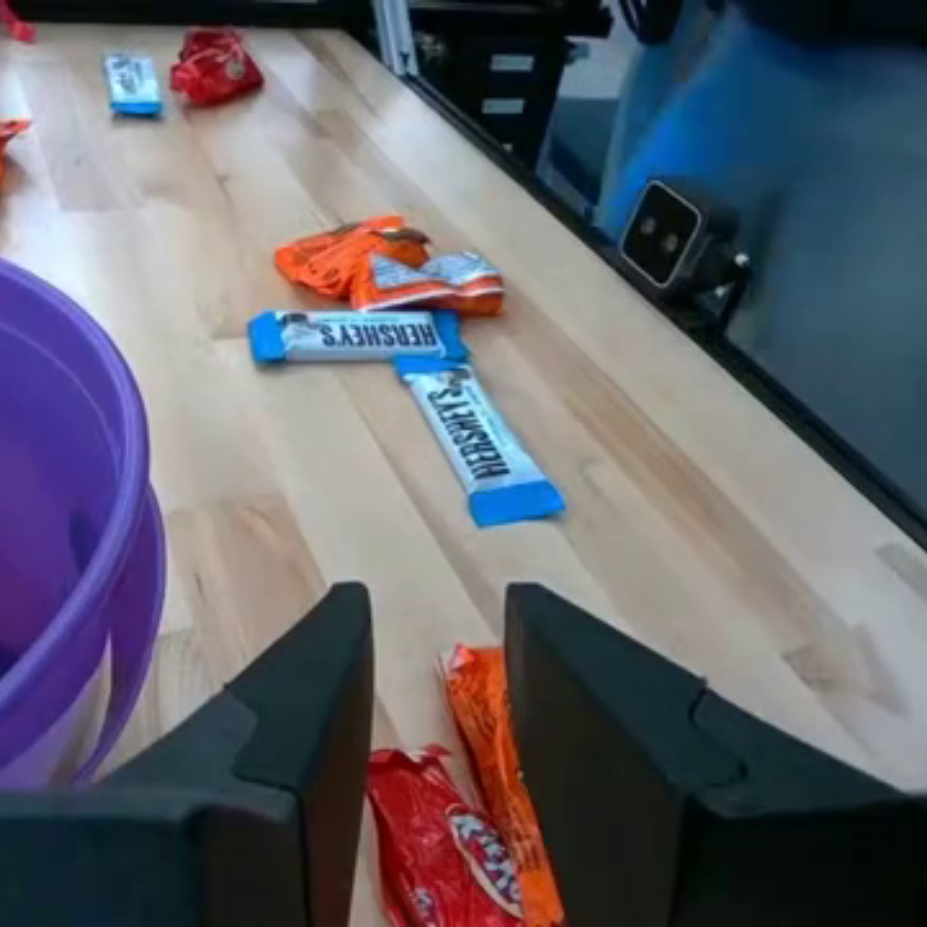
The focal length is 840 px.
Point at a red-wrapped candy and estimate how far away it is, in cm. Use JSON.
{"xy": [212, 75], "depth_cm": 54.3}
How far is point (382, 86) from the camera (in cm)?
62.0
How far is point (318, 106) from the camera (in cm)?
57.1
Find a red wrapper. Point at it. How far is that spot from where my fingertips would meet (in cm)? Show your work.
Where the fingertips would meet: at (442, 617), depth ≈ 11.0 cm
Red wrapper: at (446, 863), depth ≈ 19.4 cm
Forward = object depth - fingertip depth = 19.4 - 11.0 = 8.4 cm
Right of the fingertips ≈ 0.9 cm
Down from the fingertips ≈ 7.3 cm
Distance = sqrt(forward^2 + right^2 + down^2) = sqrt(8.4^2 + 0.9^2 + 7.3^2) = 11.2 cm
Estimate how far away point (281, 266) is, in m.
0.40
